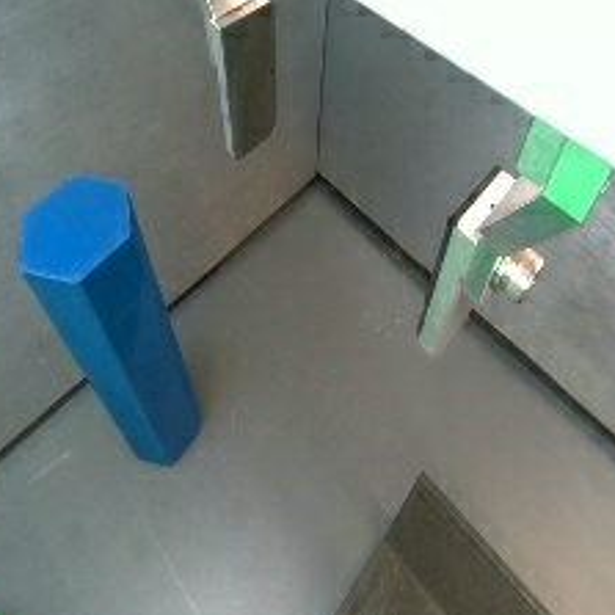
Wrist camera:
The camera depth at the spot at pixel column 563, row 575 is 26.0 centimeters.
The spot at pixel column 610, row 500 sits 28.0 centimeters from the camera.
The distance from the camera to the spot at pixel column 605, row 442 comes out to 29.8 centimeters.
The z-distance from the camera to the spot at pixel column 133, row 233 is 18.5 centimeters.
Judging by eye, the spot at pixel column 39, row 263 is 17.4 centimeters from the camera.
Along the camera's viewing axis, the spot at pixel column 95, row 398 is 31.4 centimeters out.
